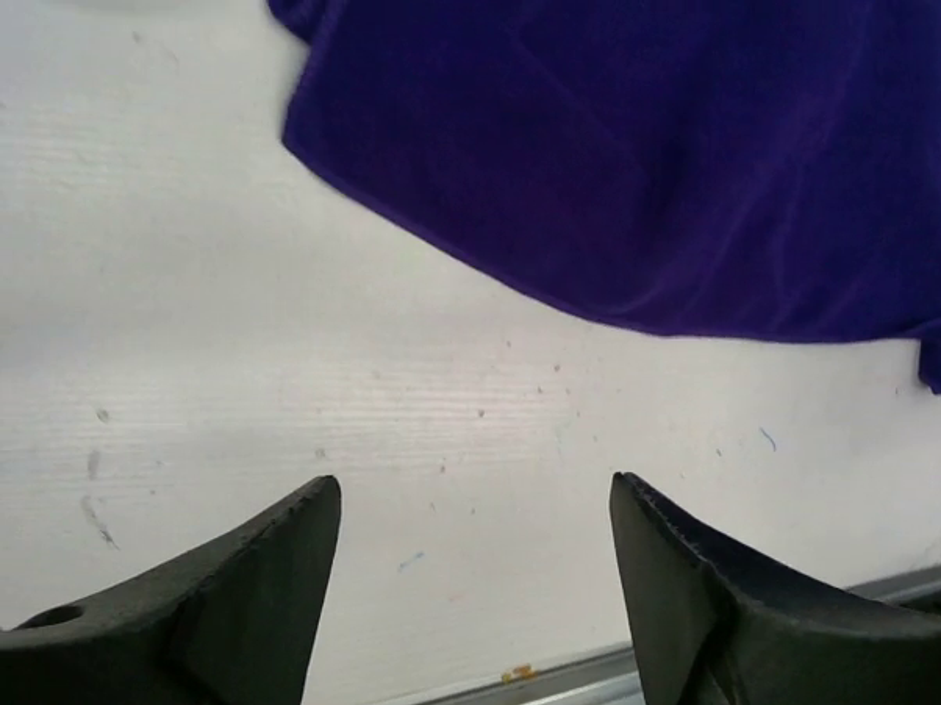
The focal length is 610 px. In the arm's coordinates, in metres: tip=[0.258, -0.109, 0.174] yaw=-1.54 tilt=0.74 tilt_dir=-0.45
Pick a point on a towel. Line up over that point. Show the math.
Towel: at (657, 158)
Going straight down, the gripper lands at: (356, 365)
Error right in the picture ~ 0.168 m
Error up in the picture ~ 0.108 m
Picture right, in the arm's axes = (cos(yaw), sin(yaw)) = (cos(-1.54), sin(-1.54)) = (0.031, -1.000)
Picture up, in the arm's axes = (-sin(yaw), cos(yaw)) = (1.000, 0.031)
Move = error right * picture right + error up * picture up = 0.168 * (0.031, -1.000) + 0.108 * (1.000, 0.031) = (0.113, -0.165) m
Goal = tip + move = (0.258, -0.109) + (0.113, -0.165) = (0.371, -0.274) m
Length of the move = sqrt(0.113**2 + (-0.165)**2) = 0.200 m
Lined up before moving (within 0.02 m)? 0.200 >= 0.02, so no
